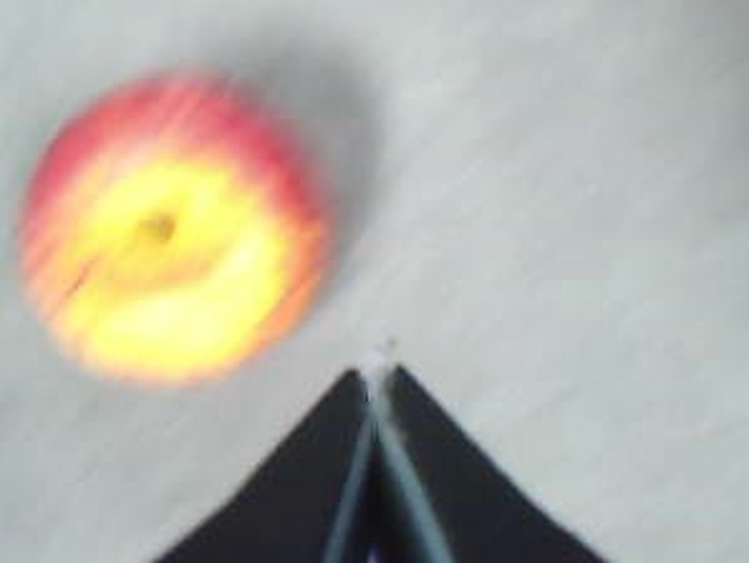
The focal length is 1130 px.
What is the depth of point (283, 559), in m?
0.086
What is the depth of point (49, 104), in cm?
35.0
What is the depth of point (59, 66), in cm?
35.2
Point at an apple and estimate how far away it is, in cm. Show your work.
Position in the image: (172, 228)
Edge pixels: (88, 107), (252, 352)
Size in the image = √((252 - 88)² + (352 - 107)²) = 295 px
Physical size ≈ 7.1 cm
Distance = focal length × physical size / size in the image = 1130 × 7.1 / 295 = 27.2 cm
